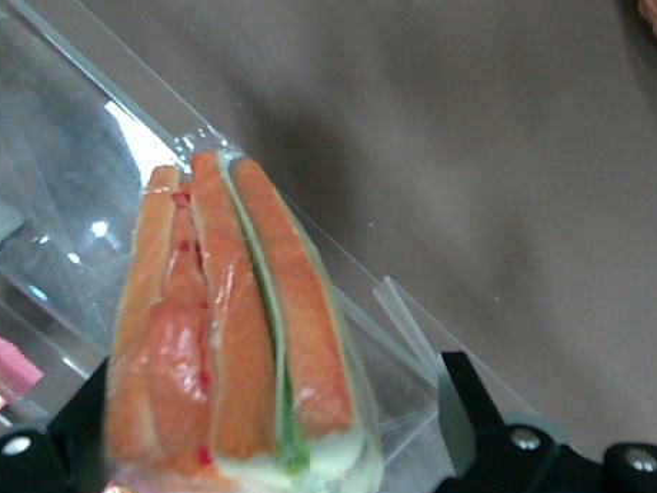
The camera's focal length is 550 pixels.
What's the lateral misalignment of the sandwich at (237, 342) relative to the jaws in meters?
About 0.011 metres left.
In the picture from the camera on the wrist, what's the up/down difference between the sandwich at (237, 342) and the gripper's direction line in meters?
Should be 0.018 metres up.
